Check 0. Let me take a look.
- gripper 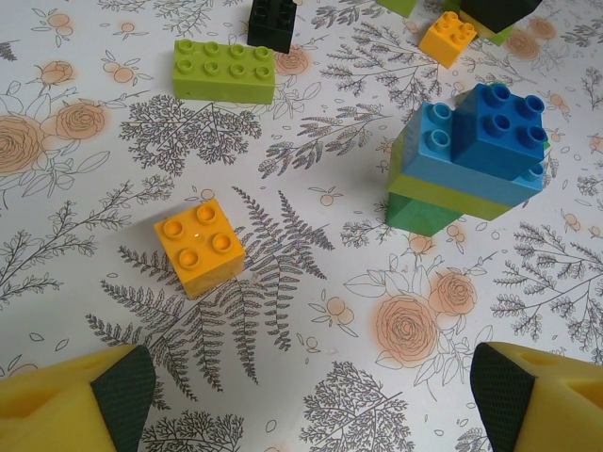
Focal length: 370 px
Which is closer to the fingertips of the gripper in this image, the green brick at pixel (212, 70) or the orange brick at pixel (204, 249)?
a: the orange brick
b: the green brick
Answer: a
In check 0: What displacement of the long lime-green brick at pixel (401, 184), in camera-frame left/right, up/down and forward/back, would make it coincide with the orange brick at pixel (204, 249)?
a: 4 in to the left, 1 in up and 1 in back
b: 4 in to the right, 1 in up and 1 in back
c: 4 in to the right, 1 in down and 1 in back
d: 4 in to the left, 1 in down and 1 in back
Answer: d
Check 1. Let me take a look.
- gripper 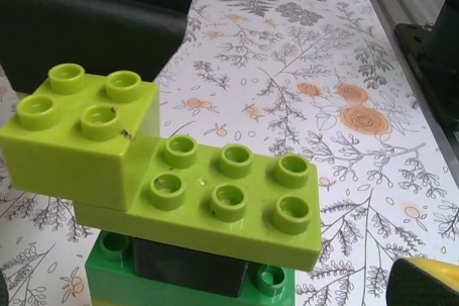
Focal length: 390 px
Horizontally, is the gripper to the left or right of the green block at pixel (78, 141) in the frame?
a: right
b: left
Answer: a
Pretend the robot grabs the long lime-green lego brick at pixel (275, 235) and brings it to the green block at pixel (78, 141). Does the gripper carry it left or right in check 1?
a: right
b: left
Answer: b
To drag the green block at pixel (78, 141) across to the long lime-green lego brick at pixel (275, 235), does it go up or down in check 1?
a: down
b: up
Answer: a
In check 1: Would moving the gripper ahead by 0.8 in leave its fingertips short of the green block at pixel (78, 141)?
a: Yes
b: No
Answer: b
